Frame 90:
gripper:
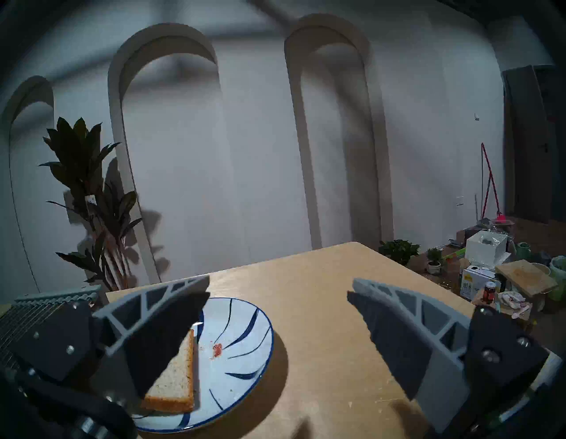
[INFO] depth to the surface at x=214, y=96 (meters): 1.58
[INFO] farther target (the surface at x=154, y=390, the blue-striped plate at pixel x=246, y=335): blue-striped plate at pixel x=246, y=335
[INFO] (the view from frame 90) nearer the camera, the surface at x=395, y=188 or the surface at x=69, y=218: surface at x=69, y=218
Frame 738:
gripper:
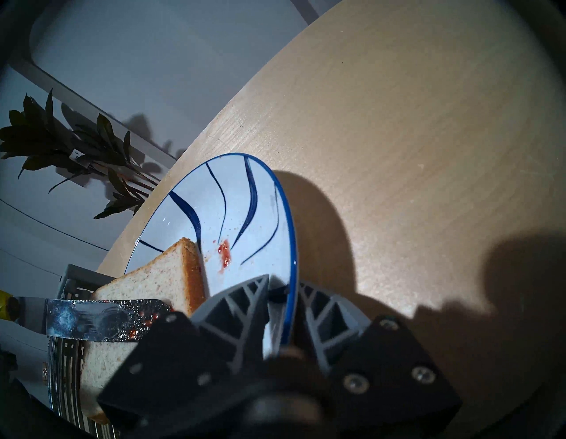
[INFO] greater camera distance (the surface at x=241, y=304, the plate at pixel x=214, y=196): plate at pixel x=214, y=196
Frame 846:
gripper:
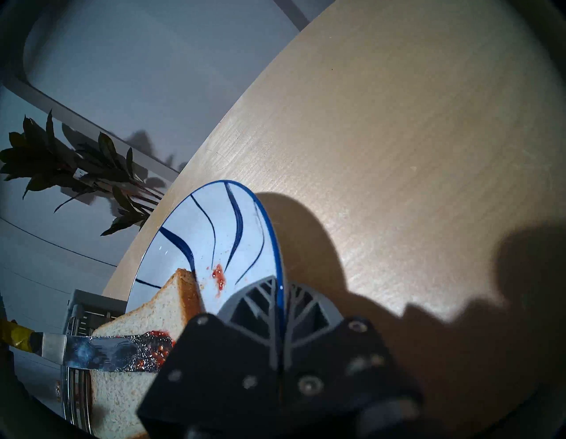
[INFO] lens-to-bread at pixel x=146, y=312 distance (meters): 0.15
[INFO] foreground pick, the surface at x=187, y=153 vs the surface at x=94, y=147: surface at x=94, y=147
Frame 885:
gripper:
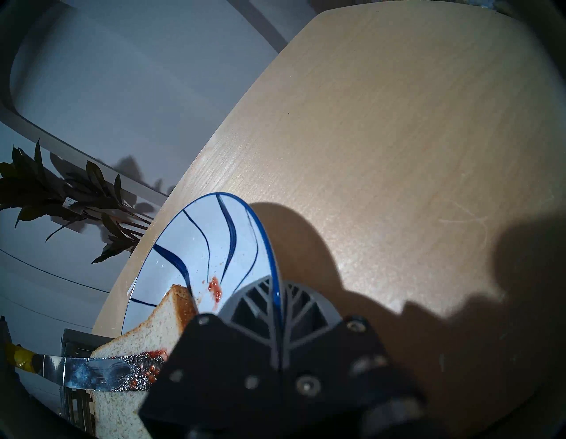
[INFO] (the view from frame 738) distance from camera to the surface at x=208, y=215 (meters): 0.18
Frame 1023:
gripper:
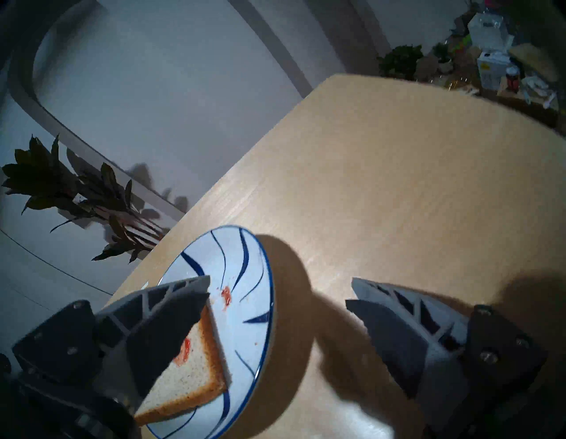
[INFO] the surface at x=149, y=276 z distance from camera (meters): 0.39
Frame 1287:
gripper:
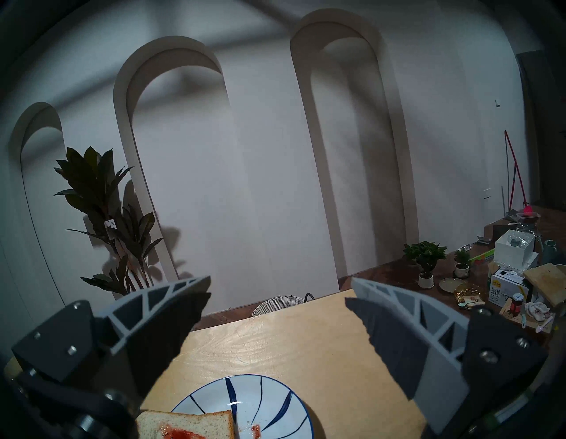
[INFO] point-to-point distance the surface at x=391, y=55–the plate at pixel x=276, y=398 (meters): 2.13
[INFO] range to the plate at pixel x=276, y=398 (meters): 0.26
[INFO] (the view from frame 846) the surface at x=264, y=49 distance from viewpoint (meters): 1.15
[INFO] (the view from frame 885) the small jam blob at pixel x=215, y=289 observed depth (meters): 0.14
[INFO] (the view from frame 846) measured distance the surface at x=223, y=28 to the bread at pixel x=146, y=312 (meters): 1.42
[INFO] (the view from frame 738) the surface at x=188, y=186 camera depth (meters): 0.18
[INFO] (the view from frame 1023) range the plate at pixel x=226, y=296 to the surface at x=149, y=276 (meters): 0.27
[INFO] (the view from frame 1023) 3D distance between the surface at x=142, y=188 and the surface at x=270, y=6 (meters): 1.56
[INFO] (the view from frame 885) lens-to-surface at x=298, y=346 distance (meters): 0.06
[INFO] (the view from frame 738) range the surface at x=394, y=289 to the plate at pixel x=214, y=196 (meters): 0.14
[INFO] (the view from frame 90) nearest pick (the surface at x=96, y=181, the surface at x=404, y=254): surface at x=96, y=181
